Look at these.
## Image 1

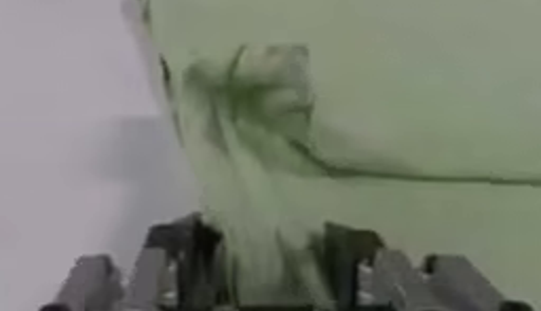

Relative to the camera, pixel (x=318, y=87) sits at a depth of 31.9 centimetres.
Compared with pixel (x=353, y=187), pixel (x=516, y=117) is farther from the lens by 6.9 centimetres.
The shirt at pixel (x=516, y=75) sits 38.0 centimetres from the camera.
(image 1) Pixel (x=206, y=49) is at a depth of 32.1 centimetres.
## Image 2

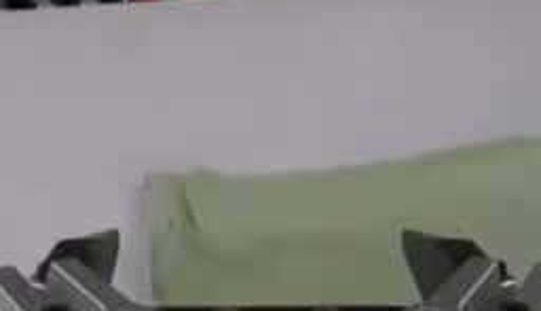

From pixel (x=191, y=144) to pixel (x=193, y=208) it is 5.6 centimetres.
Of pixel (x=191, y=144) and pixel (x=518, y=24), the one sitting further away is pixel (x=518, y=24).
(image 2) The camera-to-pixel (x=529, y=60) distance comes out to 51.3 centimetres.
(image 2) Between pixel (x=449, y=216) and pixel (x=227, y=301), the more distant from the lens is pixel (x=449, y=216).
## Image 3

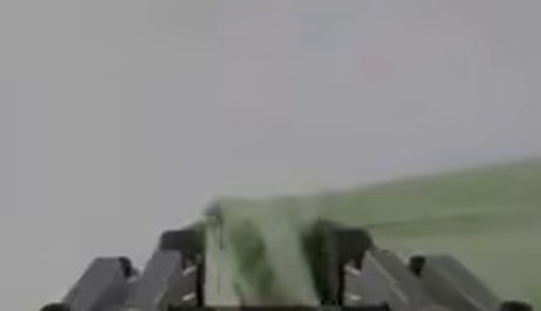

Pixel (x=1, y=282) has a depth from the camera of 27.0 centimetres.
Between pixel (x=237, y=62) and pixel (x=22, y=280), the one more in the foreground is pixel (x=22, y=280).
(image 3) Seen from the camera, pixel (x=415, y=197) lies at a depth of 31.1 centimetres.
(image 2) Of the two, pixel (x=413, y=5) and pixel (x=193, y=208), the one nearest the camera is pixel (x=193, y=208).
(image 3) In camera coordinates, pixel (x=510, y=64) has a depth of 40.9 centimetres.
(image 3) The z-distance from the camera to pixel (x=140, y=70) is 38.3 centimetres.
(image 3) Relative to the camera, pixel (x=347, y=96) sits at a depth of 37.7 centimetres.
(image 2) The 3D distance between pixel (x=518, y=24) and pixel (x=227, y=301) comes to 36.7 centimetres.
